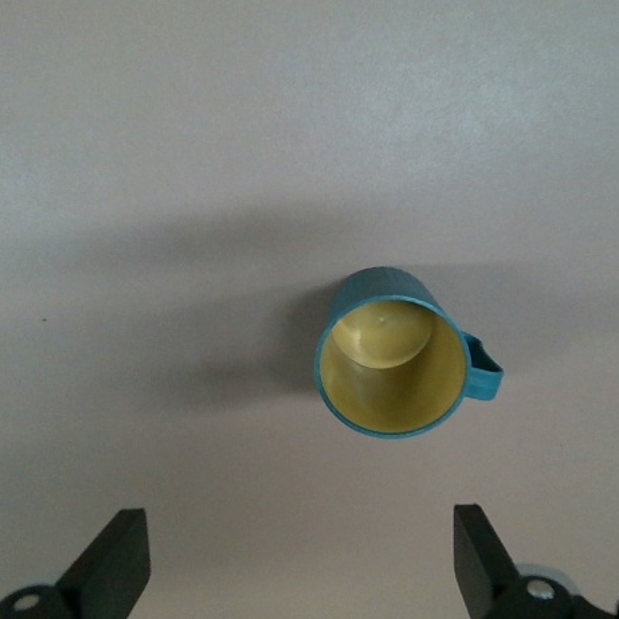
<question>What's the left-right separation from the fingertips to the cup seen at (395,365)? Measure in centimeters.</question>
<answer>5.3 cm to the right.</answer>
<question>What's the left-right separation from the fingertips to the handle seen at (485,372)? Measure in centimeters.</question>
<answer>9.4 cm to the right.</answer>
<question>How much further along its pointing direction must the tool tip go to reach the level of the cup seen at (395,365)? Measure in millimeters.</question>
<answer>203 mm.</answer>
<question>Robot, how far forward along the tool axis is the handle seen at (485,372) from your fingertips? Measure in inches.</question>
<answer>5.0 in.</answer>
